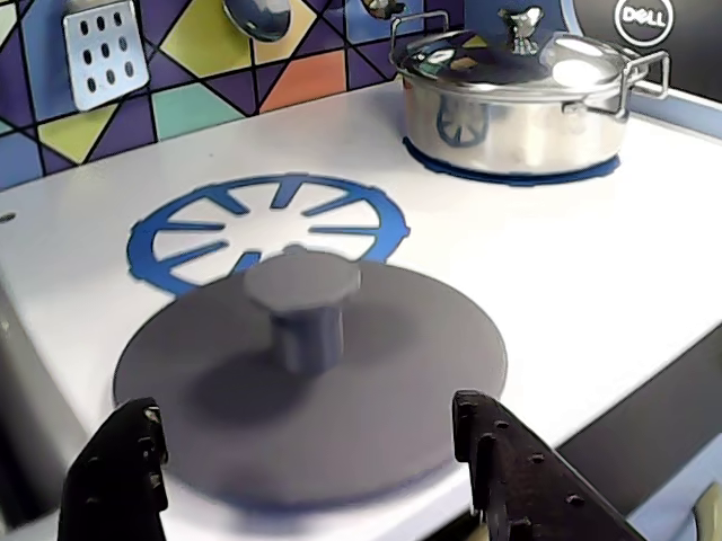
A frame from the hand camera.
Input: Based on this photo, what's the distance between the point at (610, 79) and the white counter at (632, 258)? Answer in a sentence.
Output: The distance of the point at (610, 79) from the white counter at (632, 258) is about 3.2 in.
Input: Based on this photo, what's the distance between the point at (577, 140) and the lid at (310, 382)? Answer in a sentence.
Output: The distance of the point at (577, 140) from the lid at (310, 382) is about 6.2 in.
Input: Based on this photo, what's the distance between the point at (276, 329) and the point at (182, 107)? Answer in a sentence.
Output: The distance of the point at (276, 329) from the point at (182, 107) is about 8.6 in.
